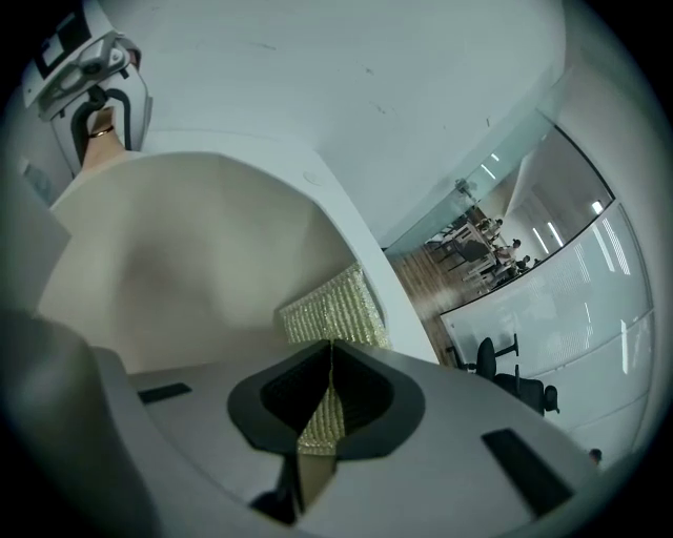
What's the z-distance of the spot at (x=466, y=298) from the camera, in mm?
About 2382 mm.

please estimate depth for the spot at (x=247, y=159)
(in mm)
It's about 299 mm away.

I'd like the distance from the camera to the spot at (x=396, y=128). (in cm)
Looks like 48.8 cm.

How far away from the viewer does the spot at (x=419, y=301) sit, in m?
Somewhere near 1.708 m.

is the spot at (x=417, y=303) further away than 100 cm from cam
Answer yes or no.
yes

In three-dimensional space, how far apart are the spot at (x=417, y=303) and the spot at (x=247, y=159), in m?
That's roughly 1.937 m.

